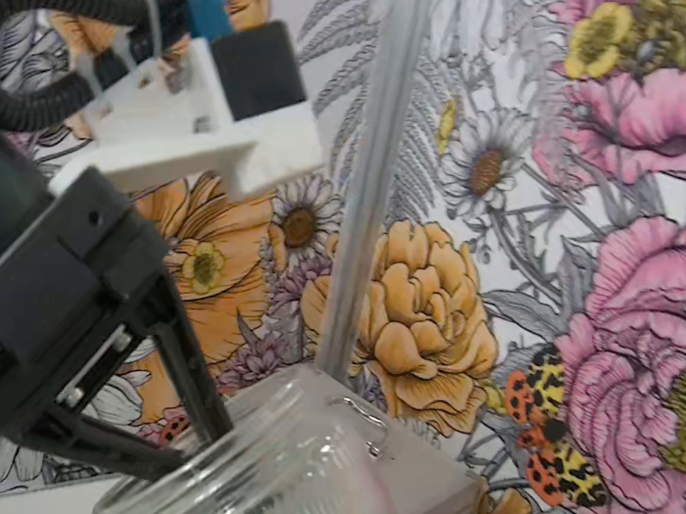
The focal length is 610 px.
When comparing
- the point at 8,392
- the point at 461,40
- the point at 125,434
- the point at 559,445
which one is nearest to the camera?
the point at 8,392

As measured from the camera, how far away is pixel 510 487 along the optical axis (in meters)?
0.679

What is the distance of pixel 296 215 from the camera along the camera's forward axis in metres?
0.812

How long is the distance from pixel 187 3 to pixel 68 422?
134 millimetres

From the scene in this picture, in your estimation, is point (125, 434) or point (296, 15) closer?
point (125, 434)

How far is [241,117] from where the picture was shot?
211 millimetres

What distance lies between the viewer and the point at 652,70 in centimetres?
58.4

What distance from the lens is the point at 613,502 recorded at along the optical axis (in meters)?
0.589

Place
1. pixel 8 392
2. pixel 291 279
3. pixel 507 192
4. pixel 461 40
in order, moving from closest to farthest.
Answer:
pixel 8 392 < pixel 507 192 < pixel 461 40 < pixel 291 279

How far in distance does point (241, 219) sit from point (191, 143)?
57.2 cm

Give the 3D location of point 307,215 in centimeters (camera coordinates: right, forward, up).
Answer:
(-5.3, 82.2, 4.5)

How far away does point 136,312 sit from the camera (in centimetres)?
18.3

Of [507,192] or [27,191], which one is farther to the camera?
[507,192]

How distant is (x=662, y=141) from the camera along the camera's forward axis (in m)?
0.573

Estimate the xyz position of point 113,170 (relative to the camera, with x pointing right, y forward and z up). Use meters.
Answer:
(-0.074, 0.192, 0.025)

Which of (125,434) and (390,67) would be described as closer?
(125,434)

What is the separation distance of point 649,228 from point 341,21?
40.1 cm

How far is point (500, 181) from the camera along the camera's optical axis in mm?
700

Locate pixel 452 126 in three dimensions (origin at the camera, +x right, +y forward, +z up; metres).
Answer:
(0.117, 0.754, 0.131)

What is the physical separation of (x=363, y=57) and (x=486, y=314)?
1.074 feet

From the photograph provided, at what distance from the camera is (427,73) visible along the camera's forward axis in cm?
78.7

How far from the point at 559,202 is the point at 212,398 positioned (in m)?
0.514

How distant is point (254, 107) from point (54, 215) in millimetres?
83
